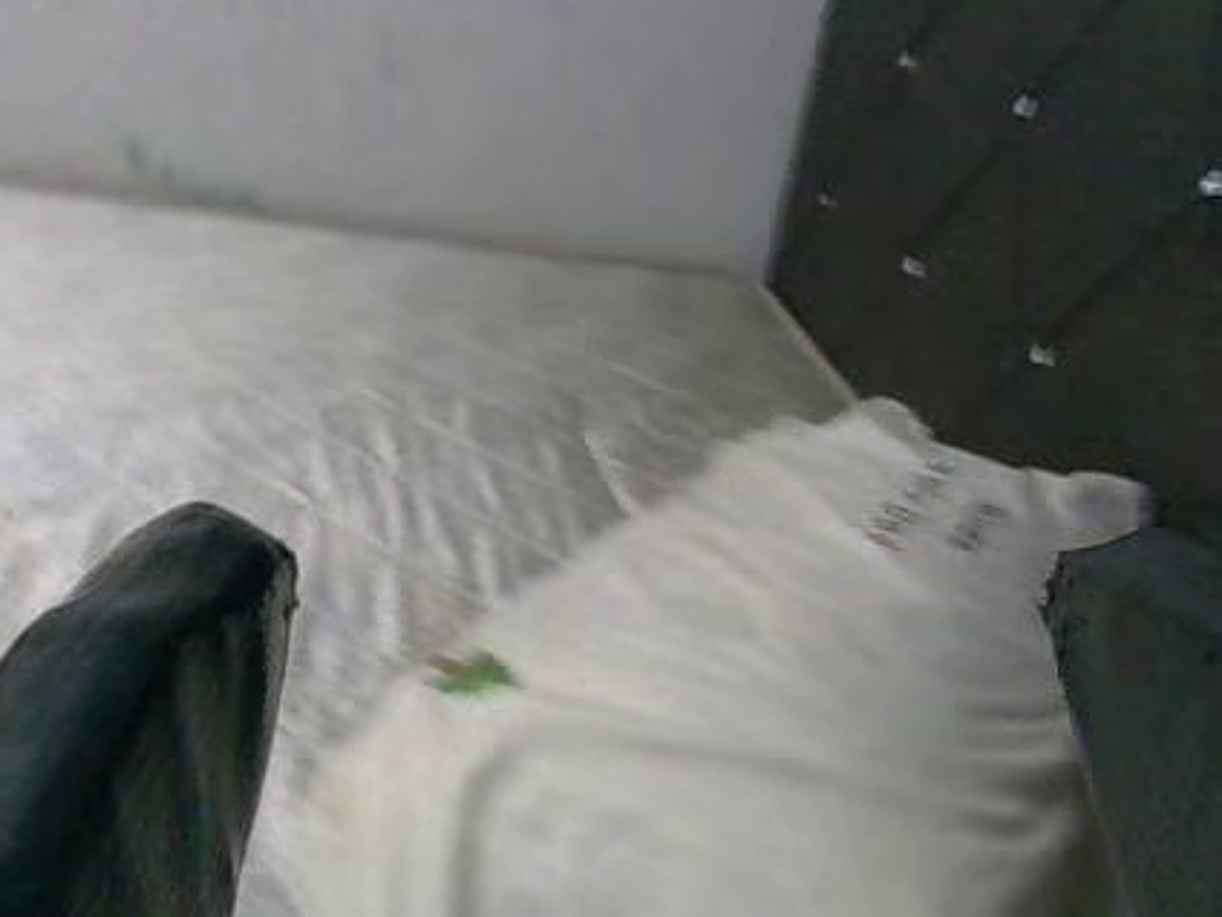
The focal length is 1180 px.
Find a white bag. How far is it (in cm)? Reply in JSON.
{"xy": [678, 875], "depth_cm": 46.7}
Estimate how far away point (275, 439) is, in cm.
97.8
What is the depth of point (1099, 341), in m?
0.88
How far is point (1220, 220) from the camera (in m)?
0.77
